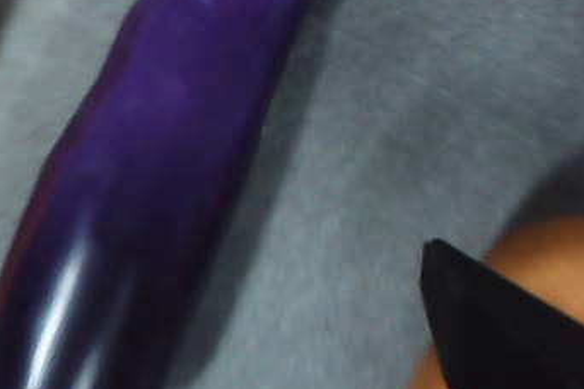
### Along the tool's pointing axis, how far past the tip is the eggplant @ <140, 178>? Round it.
About 5 cm

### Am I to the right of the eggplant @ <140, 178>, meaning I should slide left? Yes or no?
Yes

